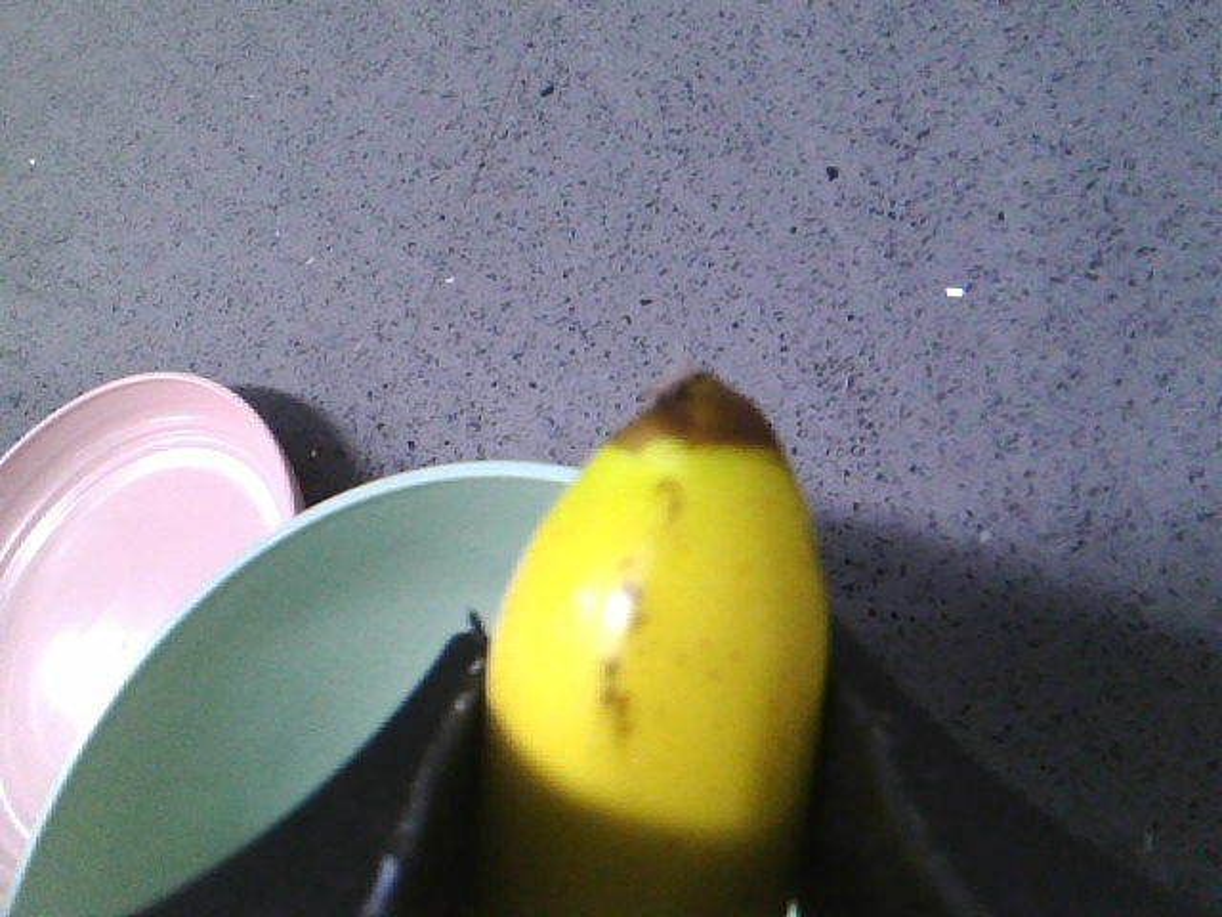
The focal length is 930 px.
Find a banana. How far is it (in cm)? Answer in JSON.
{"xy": [659, 654], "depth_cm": 8.1}
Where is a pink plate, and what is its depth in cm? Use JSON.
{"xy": [155, 476], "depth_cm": 36.2}
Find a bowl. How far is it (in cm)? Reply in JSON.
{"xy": [287, 663], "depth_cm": 21.9}
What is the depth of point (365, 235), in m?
0.382
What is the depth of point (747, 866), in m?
0.084
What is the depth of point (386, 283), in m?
0.365
